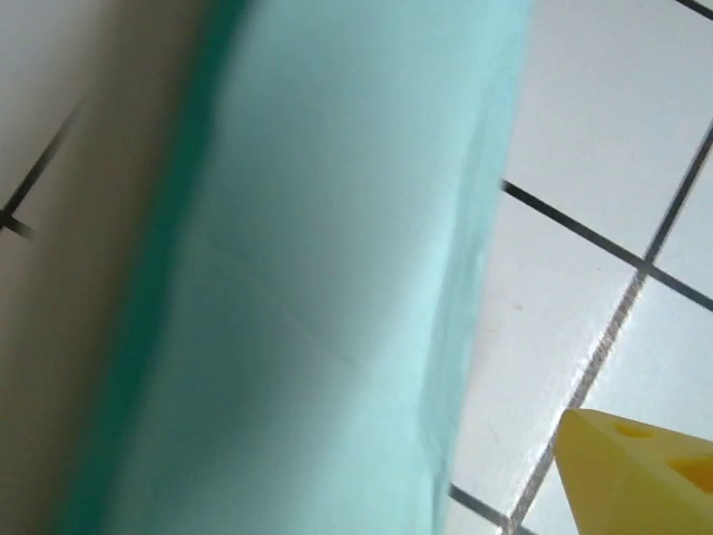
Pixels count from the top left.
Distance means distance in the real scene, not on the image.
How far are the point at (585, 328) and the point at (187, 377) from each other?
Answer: 13.4 centimetres
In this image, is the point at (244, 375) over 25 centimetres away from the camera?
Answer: no
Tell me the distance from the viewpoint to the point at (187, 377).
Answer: 14.3 centimetres
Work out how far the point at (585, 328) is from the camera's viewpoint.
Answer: 15.0 centimetres
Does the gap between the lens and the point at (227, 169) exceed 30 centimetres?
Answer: no
